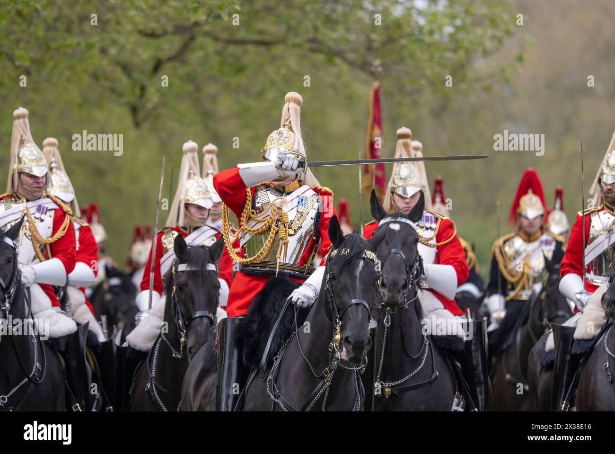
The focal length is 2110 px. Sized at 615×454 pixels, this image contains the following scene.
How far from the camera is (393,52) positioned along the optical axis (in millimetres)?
32812

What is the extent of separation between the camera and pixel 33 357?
15000mm

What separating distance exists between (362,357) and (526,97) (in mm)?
50979

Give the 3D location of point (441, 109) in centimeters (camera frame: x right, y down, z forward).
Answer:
(287, -253, 4537)

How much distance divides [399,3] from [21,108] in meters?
15.9

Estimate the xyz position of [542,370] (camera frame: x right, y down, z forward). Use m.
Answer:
(1.86, 1.13, 16.73)

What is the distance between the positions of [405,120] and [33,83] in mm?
10080

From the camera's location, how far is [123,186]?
48656mm

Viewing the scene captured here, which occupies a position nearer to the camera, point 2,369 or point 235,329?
point 235,329

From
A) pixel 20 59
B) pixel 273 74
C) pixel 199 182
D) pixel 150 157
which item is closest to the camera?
pixel 199 182

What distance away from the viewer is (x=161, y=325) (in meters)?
16.3

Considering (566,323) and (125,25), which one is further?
(125,25)

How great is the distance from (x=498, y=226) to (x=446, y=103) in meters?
21.7

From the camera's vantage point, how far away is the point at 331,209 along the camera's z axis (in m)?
12.5

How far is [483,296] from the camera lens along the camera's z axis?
23125mm

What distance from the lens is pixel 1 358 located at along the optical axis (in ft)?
47.9

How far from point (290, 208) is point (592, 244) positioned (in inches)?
143

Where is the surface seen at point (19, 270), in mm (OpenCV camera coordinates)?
(-1968, 297, 14437)

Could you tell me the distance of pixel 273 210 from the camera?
12.4 m

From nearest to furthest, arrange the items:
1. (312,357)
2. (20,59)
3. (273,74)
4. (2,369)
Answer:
1. (312,357)
2. (2,369)
3. (20,59)
4. (273,74)

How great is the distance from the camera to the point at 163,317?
621 inches

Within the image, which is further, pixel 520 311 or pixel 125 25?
pixel 125 25

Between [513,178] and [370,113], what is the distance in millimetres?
35606
